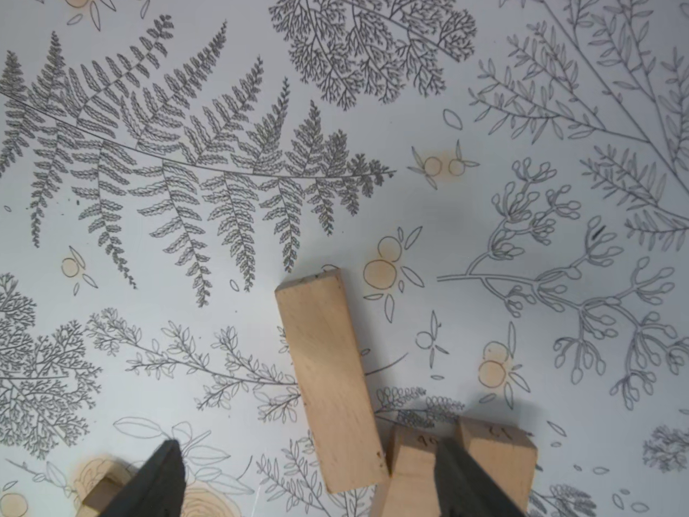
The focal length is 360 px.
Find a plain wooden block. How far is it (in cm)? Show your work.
Pixel: (311, 298)
Opposite edges: (306, 277), (356, 487)
Size in pixels = sqrt((356 - 306)**2 + (487 - 277)**2) = 216 px
Physical size ~ 7.8 cm
Distance = focal length * physical size / size in pixels = 360 * 7.8 / 216 = 13.0 cm
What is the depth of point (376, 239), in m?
0.145
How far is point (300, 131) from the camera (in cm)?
14.3
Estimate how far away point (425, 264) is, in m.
0.145
